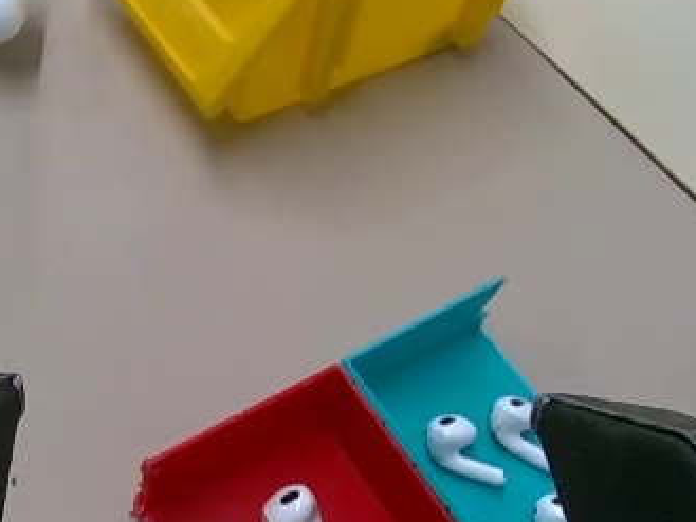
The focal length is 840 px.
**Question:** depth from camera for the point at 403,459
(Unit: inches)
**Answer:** 9.9

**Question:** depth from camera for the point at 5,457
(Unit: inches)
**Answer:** 3.5

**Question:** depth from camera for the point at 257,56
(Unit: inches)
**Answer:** 12.6

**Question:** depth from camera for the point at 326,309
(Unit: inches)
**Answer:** 12.3

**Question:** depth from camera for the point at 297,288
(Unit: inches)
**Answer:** 12.4

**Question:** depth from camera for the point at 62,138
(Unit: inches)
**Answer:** 13.2

